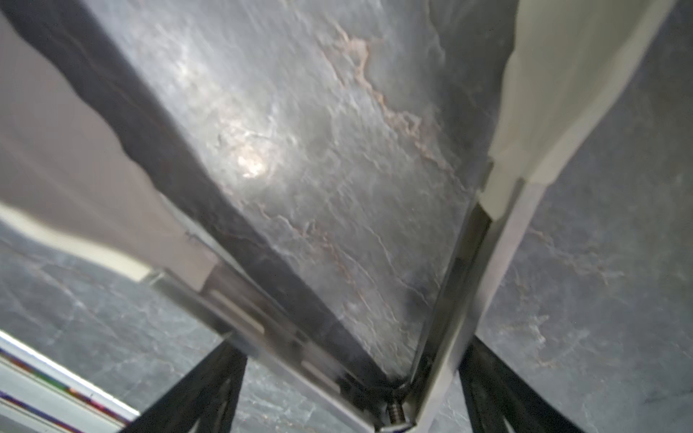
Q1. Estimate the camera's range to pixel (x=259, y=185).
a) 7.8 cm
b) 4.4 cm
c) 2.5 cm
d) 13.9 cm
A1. a

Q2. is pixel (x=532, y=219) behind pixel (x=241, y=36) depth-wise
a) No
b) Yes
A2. b

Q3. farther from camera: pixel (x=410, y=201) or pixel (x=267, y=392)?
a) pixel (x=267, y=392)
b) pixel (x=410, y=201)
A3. a

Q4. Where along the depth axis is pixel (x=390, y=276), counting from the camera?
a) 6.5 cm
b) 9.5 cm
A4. b

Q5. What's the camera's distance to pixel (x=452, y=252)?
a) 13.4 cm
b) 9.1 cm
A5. b

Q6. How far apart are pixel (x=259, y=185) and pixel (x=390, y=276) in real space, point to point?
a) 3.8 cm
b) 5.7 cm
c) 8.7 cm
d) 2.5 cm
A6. b

